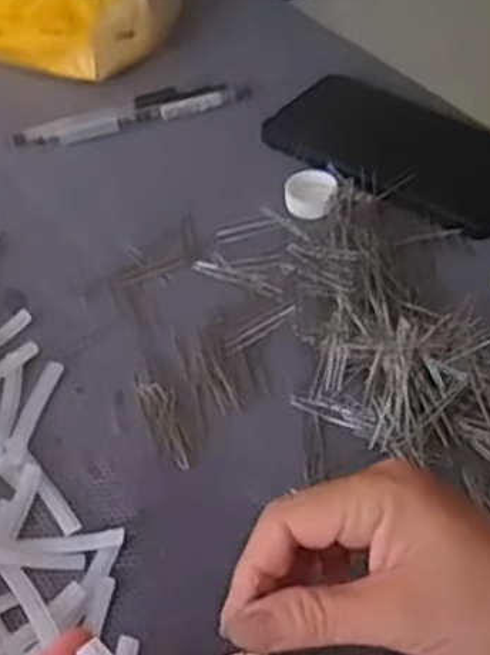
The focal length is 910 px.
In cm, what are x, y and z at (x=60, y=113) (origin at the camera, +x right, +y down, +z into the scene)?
(-12.2, -13.9, 62.2)

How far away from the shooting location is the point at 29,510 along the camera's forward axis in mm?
404

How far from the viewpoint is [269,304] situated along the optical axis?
1.575 feet

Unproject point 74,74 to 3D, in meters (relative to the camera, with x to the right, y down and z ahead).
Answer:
(-0.115, -0.168, 0.638)

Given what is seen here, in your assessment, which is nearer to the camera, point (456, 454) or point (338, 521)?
point (338, 521)

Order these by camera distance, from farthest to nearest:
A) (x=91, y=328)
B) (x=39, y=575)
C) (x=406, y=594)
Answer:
(x=91, y=328) > (x=39, y=575) > (x=406, y=594)

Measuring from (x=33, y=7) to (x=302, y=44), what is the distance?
0.612ft

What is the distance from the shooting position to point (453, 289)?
48.2cm

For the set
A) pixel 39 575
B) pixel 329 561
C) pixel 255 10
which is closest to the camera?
pixel 329 561

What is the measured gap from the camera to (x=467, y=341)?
42.9 centimetres

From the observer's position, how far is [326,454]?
1.361 feet

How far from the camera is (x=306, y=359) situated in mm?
451

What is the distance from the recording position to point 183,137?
23.29 inches

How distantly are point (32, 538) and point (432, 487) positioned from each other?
0.19 meters

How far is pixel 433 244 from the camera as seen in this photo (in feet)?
1.67

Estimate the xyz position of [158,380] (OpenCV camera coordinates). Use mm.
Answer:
(-43, 27, 452)

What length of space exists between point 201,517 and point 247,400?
0.07 metres

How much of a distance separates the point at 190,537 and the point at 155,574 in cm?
2.3

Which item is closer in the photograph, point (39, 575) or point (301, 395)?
point (39, 575)

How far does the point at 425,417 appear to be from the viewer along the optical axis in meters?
0.42

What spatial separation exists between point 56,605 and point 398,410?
173 mm

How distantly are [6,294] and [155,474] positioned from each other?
15.4cm
